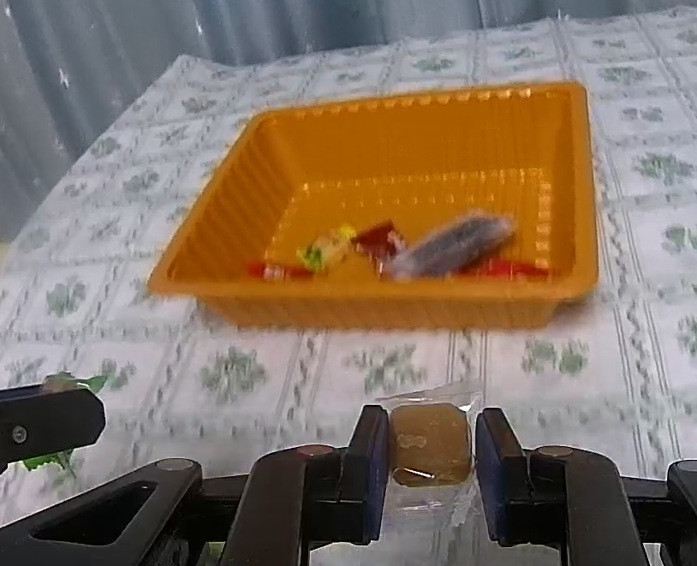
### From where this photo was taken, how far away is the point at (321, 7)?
Estimated at 84.9 centimetres.

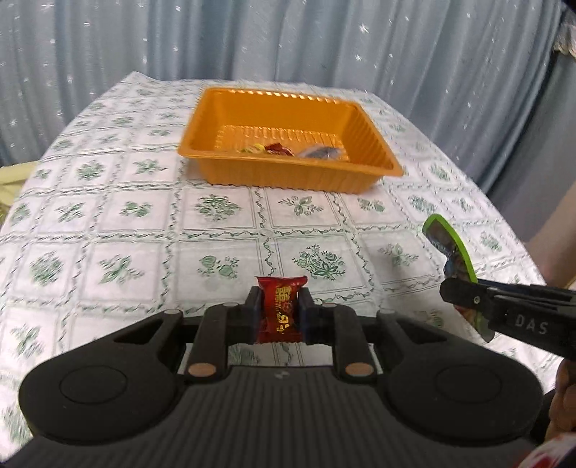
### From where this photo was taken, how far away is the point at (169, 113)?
Estimated at 46.6 centimetres.

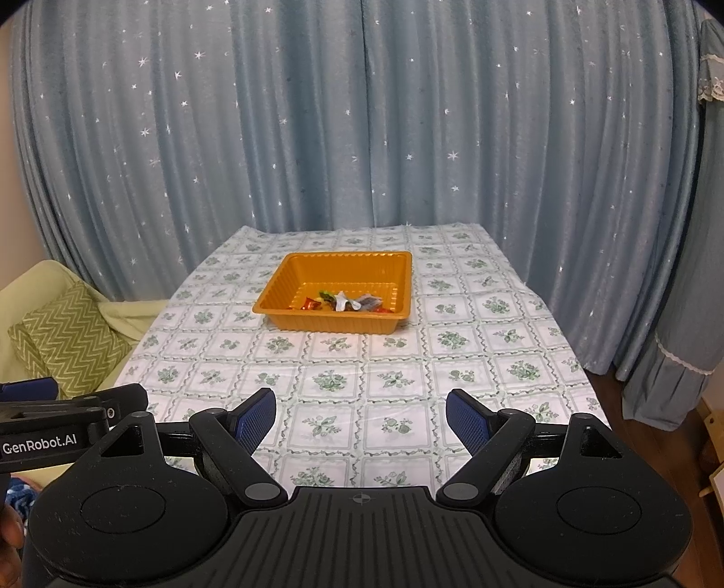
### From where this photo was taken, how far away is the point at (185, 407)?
Estimated at 47.2 centimetres.

